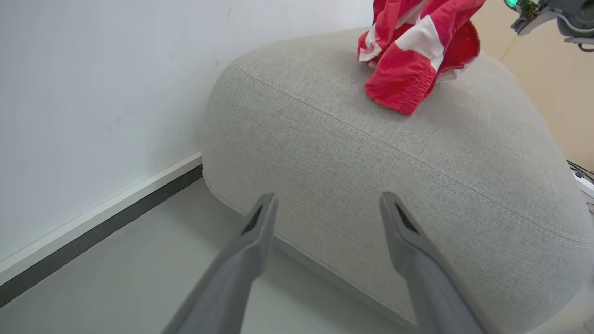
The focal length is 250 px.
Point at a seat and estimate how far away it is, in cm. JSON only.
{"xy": [405, 189], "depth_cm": 28.0}
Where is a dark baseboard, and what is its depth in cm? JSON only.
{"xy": [95, 231], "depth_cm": 40.2}
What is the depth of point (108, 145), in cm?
36.7
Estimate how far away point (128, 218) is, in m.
0.45
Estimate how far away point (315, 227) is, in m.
0.35
